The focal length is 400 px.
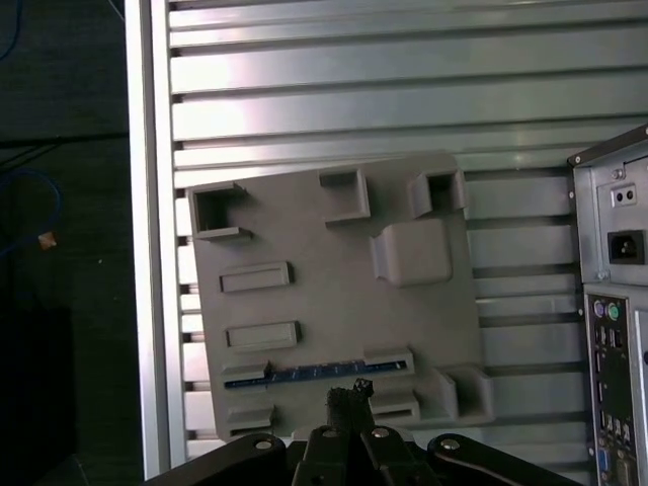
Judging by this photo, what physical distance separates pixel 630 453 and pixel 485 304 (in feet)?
0.437

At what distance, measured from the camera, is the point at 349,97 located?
1.081 ft

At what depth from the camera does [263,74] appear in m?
0.333

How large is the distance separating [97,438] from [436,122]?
4.240 ft

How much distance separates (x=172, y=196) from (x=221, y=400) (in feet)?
0.560

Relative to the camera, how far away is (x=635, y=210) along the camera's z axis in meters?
0.274

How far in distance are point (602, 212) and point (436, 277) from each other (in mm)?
210

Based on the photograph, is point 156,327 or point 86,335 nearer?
point 156,327

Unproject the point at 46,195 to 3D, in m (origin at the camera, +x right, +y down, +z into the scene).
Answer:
(-0.829, -0.158, 1.191)

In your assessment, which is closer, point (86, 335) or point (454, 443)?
point (454, 443)

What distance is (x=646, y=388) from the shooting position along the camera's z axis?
254 mm

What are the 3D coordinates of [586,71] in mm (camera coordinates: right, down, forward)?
(217, -145, 326)

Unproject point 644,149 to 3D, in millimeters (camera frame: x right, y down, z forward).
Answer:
(207, -64, 255)

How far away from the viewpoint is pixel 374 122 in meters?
0.328

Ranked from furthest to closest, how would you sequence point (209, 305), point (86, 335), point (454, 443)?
point (86, 335) → point (209, 305) → point (454, 443)

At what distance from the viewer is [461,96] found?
0.327m

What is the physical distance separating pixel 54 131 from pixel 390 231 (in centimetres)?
137.7

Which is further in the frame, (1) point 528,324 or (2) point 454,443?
(1) point 528,324

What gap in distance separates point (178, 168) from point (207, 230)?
0.243ft

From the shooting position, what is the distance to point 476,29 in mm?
329

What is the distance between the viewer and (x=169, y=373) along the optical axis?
328 mm

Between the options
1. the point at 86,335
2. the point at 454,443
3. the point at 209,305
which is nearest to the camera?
the point at 454,443

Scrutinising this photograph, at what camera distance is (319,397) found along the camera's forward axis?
0.318 meters
